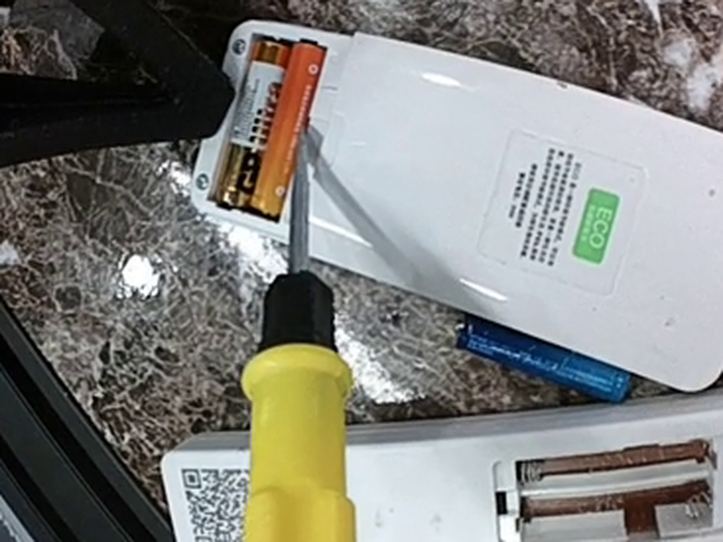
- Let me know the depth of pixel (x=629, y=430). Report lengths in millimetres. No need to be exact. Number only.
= 135
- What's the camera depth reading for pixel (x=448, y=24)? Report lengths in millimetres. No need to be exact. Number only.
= 160
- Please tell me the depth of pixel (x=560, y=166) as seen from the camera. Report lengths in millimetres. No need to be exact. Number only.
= 139
